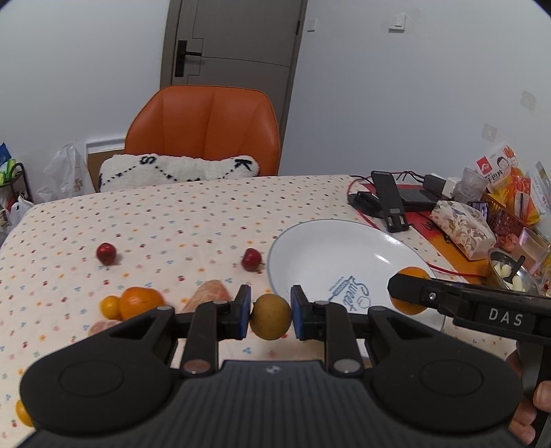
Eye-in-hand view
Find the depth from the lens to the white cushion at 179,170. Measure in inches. 26.0
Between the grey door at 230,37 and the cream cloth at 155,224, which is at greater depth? grey door
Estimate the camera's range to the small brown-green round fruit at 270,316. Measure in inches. 5.0
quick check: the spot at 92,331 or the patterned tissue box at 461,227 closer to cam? spot at 92,331
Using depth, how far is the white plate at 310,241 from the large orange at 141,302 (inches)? 8.1
